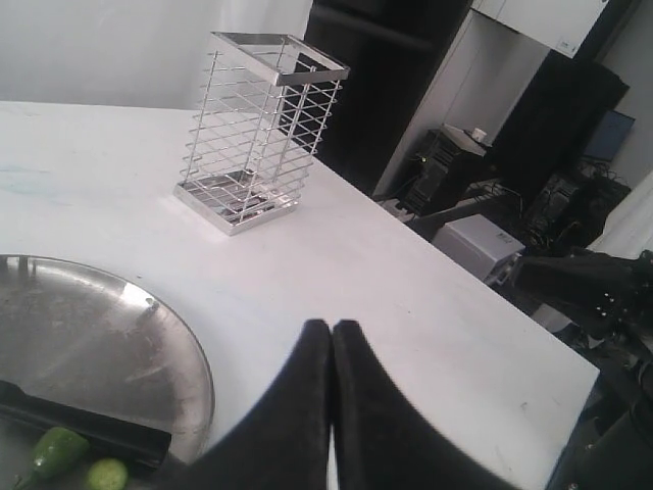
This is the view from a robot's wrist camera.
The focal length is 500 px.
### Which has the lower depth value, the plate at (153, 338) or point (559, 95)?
The plate at (153, 338)

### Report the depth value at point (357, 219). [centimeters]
85 cm

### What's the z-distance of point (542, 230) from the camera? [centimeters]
323 cm

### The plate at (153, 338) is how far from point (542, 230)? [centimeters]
319 cm

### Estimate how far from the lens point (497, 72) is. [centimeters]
257 cm

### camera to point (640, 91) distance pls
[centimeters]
296 cm

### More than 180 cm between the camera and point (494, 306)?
Nope

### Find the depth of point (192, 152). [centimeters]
77 cm

